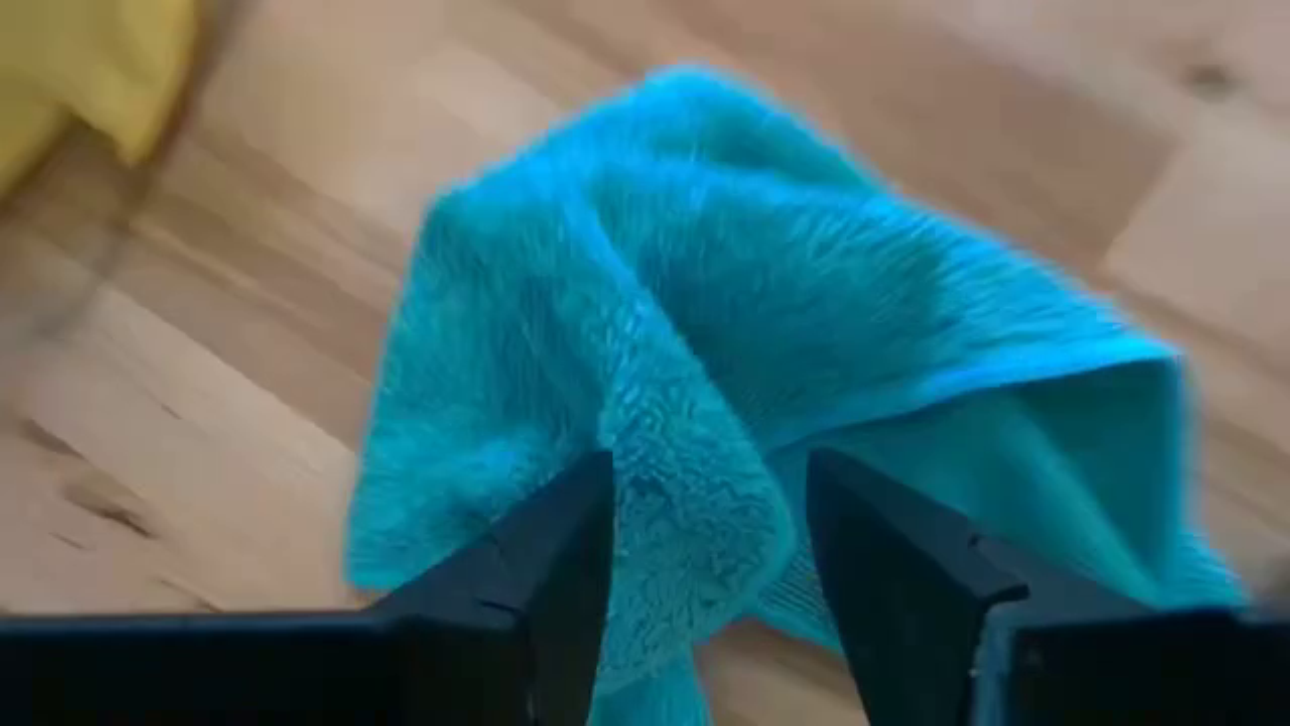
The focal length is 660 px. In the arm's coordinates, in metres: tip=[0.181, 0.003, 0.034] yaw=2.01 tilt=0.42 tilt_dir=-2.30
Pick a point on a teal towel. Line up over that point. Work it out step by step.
Teal towel: pixel (766, 345)
Where the gripper would land: (724, 468)
Gap right in the picture ≈ 0.007 m
Gap up in the picture ≈ 0.023 m
Picture right, in the arm's axes = (cos(yaw), sin(yaw)) = (cos(2.01), sin(2.01)) = (-0.425, 0.905)
Picture up, in the arm's axes = (-sin(yaw), cos(yaw)) = (-0.905, -0.425)
Move = gap right · picture right + gap up · picture up = 0.007 · (-0.425, 0.905) + 0.023 · (-0.905, -0.425) = (-0.024, -0.003) m
Target = tip + move = (0.181, 0.003) + (-0.024, -0.003) = (0.157, 0.000) m
Length of the move = √((-0.024)² + (-0.003)²) = 0.024 m
Lined up before moving (within 0.02 m)? 0.024 ≥ 0.02, so no
